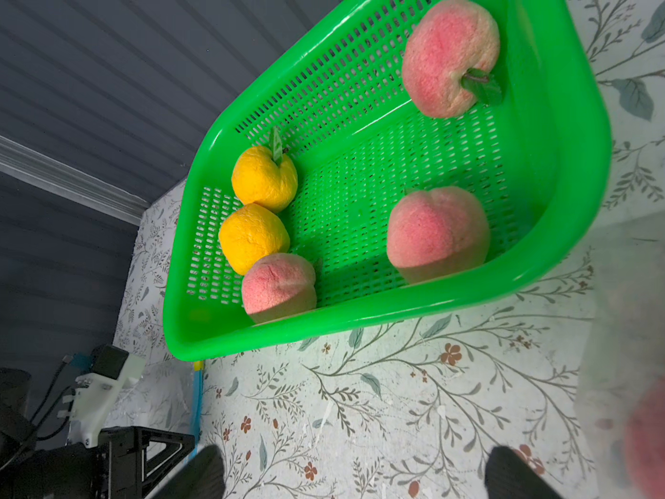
- How far must the arm move sideways so the gripper is aligned with the peach at (438, 236)?
(A) right 46 millimetres
(B) left 46 millimetres
- (A) right 46 millimetres
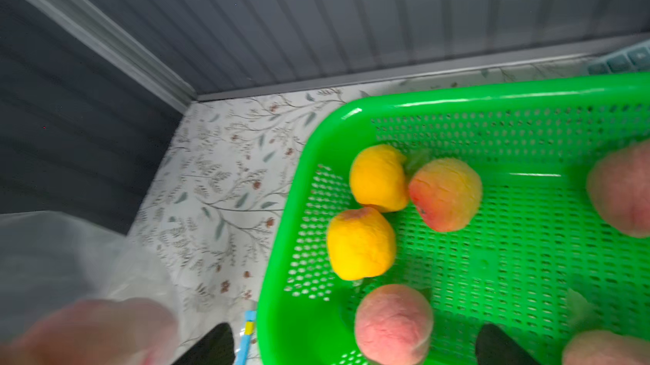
- How far must the arm move sideways so the gripper is aligned with the basket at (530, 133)?
(A) left 158 millimetres
(B) right 158 millimetres
- (B) right 158 millimetres
